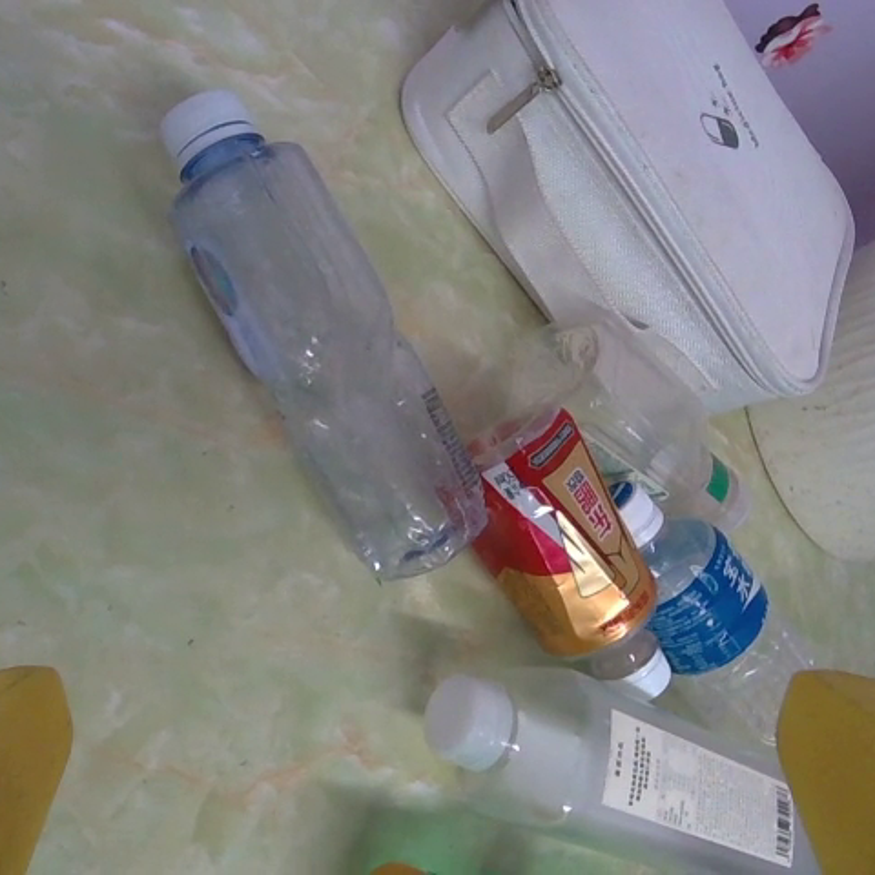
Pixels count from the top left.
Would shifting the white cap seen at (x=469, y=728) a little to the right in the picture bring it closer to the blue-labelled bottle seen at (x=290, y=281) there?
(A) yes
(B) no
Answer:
(B) no
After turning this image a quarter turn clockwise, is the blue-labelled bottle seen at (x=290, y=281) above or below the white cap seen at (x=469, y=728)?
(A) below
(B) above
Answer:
(B) above
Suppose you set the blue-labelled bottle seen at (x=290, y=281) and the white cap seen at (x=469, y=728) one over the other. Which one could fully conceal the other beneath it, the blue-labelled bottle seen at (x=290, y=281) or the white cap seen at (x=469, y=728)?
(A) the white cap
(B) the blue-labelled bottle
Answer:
(B) the blue-labelled bottle
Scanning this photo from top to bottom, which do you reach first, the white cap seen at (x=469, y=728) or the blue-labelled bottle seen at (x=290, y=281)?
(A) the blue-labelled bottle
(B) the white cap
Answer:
(A) the blue-labelled bottle
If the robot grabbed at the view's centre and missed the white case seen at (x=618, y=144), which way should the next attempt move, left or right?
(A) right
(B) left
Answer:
(A) right
